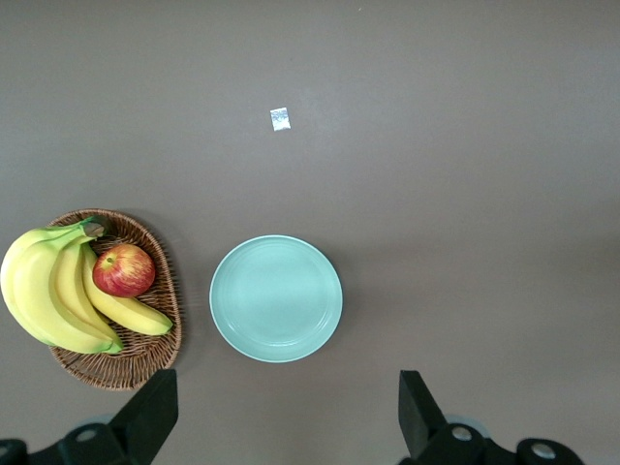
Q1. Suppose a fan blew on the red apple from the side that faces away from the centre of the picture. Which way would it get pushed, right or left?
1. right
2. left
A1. 1.

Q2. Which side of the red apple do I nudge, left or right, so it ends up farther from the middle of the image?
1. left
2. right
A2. 2.

